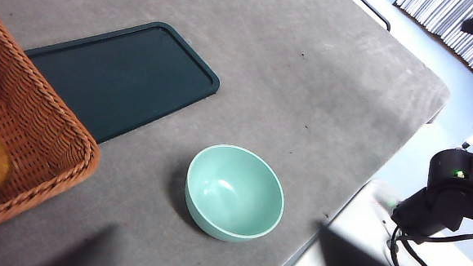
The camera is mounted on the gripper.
**Question:** The gripper tips — how far from the bowl seen at (236, 194) in centimeters?
**Answer:** 35.5 cm, roughly.

**Question:** lateral delta fingertips to the basket seen at (42, 130)
Answer in centimeters.
**Answer:** 19.0 cm to the left to line up with the basket seen at (42, 130).

**Question:** How far should the end effector advance along its axis to be level with the basket seen at (42, 130) in centimeters?
**Answer:** Approximately 27.6 cm.

